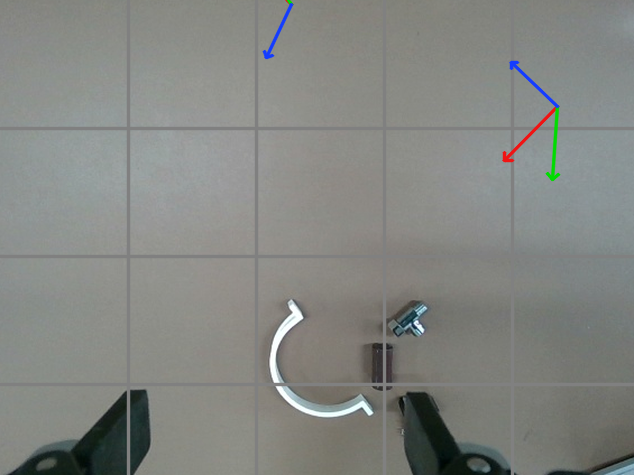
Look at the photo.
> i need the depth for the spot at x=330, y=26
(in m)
0.588 m
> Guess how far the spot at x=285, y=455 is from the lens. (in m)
0.632 m
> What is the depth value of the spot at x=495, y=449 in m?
0.647 m
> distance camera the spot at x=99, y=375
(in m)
0.610 m
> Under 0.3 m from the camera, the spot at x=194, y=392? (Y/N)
N
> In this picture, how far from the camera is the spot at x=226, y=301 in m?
0.610 m
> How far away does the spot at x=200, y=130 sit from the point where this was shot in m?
0.590 m
